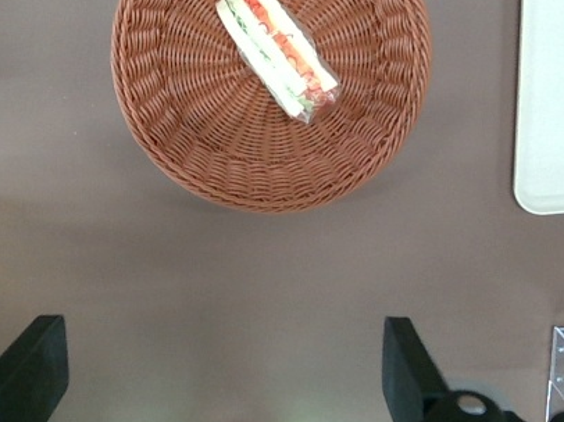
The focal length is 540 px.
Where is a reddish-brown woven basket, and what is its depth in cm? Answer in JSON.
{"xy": [202, 114], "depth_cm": 54.8}
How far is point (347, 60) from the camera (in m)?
0.532
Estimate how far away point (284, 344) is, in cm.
63.5
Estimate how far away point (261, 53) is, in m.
0.448
